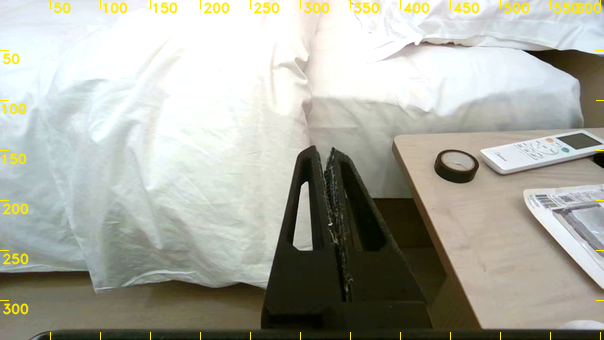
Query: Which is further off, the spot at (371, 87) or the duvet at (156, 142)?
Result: the spot at (371, 87)
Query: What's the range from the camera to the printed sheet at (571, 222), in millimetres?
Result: 344 millimetres
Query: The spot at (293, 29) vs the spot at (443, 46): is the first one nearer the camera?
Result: yes
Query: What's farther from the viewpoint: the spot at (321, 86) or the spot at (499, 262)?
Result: the spot at (321, 86)
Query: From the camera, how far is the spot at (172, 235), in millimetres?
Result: 486 millimetres
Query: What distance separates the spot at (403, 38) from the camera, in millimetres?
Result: 560 millimetres
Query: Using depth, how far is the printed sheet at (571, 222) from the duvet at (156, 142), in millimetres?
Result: 545 millimetres
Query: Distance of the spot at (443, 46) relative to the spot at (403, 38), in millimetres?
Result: 107 millimetres
